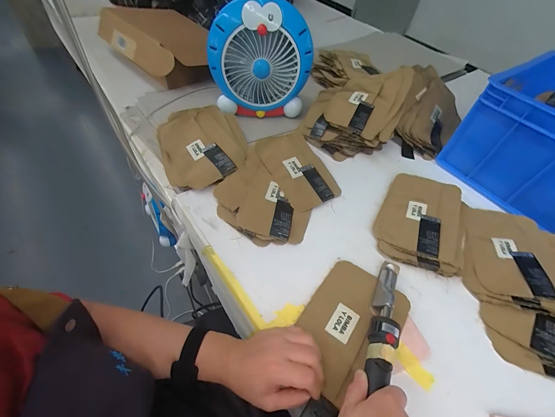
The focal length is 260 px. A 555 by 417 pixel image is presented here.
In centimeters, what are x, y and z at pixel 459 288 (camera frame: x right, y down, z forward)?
(30.7, 13.4, 44.5)

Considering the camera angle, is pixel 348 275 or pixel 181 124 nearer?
pixel 348 275

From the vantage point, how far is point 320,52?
3.059 feet

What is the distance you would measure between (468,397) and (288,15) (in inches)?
29.34

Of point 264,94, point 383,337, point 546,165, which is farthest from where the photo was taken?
point 264,94

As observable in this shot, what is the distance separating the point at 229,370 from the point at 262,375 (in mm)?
54

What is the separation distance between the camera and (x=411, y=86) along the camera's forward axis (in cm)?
67.3

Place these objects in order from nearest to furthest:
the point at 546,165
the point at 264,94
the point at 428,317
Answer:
the point at 428,317 < the point at 546,165 < the point at 264,94

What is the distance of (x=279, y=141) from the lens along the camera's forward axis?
1.966ft

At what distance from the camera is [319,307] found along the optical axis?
1.312ft

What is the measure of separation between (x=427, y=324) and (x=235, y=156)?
460 millimetres

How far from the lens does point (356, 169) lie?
62.4 centimetres

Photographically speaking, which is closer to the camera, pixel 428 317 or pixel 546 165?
pixel 428 317

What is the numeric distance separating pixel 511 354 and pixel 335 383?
0.270m

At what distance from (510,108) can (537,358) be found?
0.425m

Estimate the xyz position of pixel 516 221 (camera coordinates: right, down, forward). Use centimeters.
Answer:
(47.4, 2.6, 52.4)

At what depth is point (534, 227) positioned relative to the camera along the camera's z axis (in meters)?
0.515

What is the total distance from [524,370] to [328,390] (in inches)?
11.33

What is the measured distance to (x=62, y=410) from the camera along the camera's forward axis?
0.209m

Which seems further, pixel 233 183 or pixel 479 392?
pixel 233 183

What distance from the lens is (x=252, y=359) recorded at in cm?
32.4

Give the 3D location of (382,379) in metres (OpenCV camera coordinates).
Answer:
(0.123, 0.200, 0.309)

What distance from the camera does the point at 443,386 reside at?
0.359 meters
